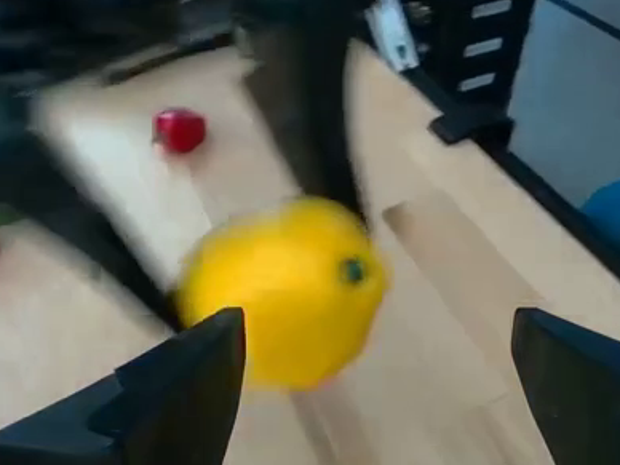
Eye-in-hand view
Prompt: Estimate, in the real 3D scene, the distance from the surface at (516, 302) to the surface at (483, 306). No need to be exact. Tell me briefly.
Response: 2 cm or so.

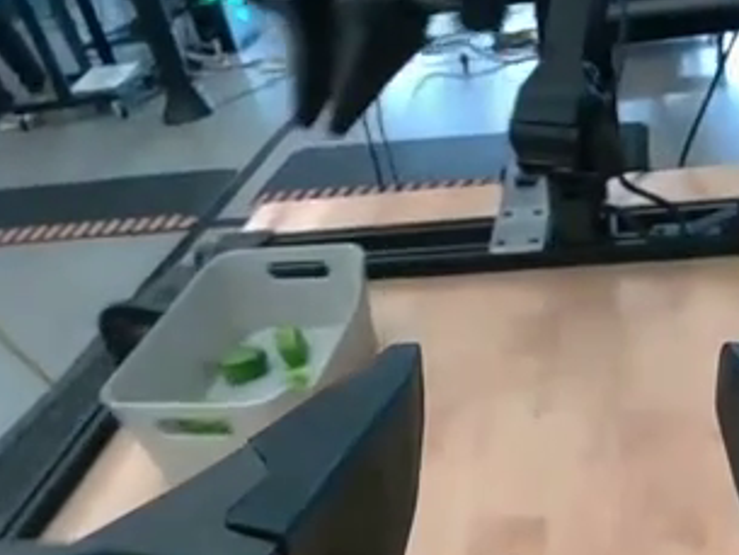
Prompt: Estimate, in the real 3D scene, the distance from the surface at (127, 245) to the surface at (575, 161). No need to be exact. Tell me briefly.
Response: 271 cm or so.

